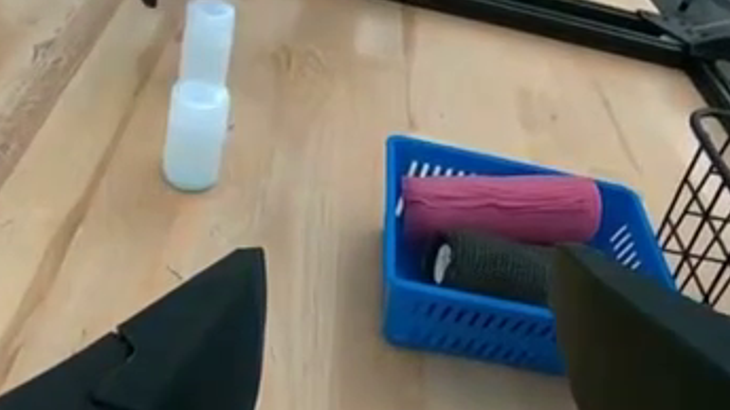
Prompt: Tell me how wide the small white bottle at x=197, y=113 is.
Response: around 1.3 inches

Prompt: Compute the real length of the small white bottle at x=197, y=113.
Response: around 2.6 inches

